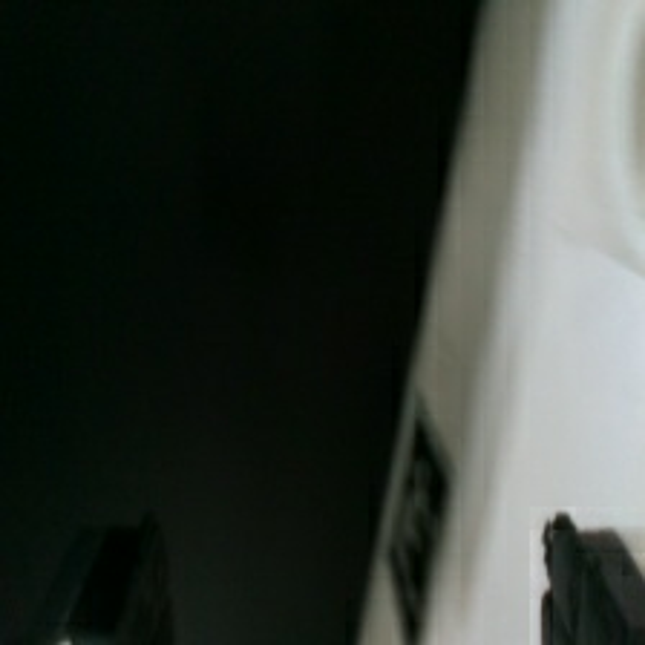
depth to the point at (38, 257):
0.100 m
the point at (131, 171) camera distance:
0.097 m
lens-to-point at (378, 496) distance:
0.110 m
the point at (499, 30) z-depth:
0.095 m
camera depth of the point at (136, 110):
0.096 m
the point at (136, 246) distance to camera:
0.100 m
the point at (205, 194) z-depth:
0.099 m
